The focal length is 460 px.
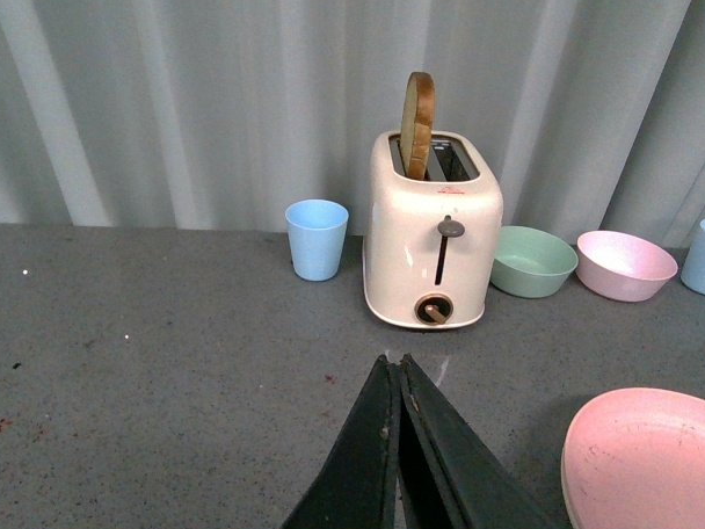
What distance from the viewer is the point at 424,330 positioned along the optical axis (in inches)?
20.56

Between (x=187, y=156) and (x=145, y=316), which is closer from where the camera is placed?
(x=145, y=316)

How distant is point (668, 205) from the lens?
66.5cm

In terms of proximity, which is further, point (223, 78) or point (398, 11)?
point (223, 78)

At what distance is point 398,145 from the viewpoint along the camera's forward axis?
1.840ft

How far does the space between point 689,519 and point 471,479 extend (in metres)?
0.398

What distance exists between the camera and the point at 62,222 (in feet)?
2.337

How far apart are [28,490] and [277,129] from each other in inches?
18.34

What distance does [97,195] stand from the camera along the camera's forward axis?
0.654 meters

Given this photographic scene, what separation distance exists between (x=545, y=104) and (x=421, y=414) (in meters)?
0.622

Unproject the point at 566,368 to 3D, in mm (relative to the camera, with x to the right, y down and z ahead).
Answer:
(223, 108, 481)

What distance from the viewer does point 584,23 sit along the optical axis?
569 mm

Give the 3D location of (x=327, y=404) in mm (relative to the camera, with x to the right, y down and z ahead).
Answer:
(-23, 129, 424)

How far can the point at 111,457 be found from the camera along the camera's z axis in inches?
14.41

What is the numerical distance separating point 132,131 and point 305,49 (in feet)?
0.909

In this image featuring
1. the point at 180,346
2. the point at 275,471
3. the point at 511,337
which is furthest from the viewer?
the point at 511,337

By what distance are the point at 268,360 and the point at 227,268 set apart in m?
0.187

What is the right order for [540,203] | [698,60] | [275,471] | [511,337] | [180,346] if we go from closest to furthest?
[275,471] → [180,346] → [511,337] → [698,60] → [540,203]

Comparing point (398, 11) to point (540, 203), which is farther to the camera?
point (540, 203)

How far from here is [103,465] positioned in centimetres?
36.0

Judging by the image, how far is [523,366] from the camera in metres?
0.481

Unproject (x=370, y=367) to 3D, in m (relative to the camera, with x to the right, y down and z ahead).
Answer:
(0.018, 0.104, 0.469)

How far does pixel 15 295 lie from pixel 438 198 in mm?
504
